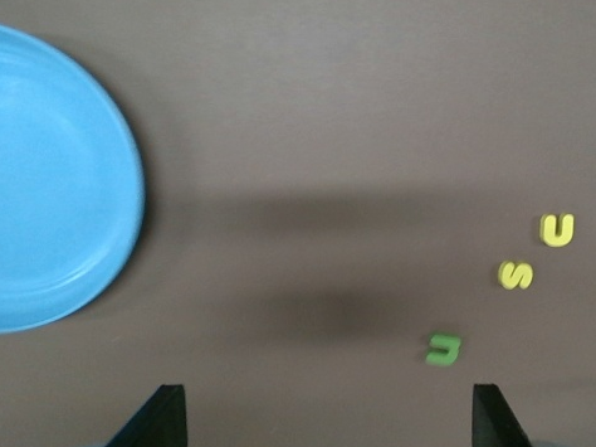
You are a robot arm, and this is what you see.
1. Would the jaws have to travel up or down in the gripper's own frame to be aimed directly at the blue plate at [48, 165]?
Up.
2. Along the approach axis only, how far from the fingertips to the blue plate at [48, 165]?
Roughly 166 millimetres.
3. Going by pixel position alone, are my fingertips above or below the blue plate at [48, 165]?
Below.
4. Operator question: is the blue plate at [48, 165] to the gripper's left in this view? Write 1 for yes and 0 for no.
1
